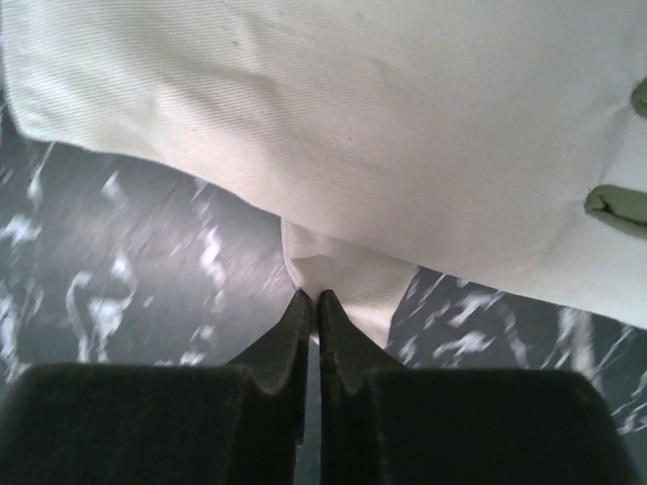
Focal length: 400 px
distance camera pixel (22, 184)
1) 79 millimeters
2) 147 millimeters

2

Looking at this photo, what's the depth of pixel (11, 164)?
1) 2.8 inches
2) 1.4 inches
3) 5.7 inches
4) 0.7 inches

3

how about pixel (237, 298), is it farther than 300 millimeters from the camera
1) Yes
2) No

2

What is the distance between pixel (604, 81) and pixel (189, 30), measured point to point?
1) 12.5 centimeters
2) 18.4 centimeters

1

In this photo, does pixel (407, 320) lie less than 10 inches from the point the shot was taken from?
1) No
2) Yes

2

